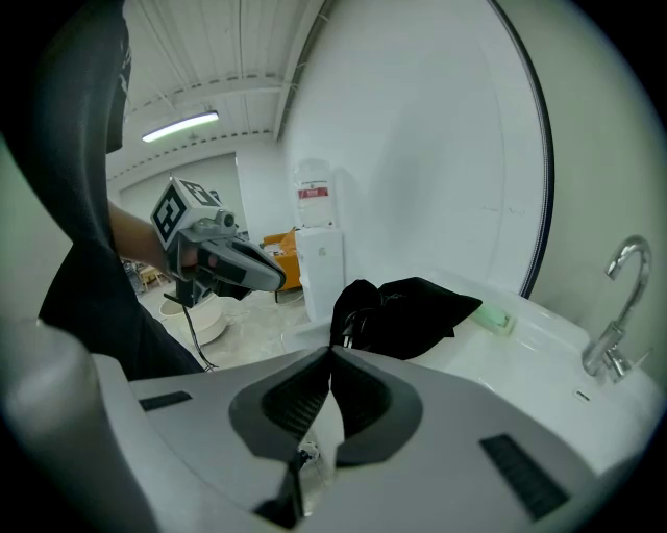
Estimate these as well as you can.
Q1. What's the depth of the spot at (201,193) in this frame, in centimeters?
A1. Approx. 17.6 centimeters.

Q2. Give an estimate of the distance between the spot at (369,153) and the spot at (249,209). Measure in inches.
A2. Approx. 136.8 inches.

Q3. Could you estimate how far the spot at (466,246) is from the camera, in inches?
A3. Approx. 14.9 inches.

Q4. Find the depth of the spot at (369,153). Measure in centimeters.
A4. Approx. 66.9 centimeters.

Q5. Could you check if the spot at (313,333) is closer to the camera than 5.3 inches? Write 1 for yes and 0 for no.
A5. 0

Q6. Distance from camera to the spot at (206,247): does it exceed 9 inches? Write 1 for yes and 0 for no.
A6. 0

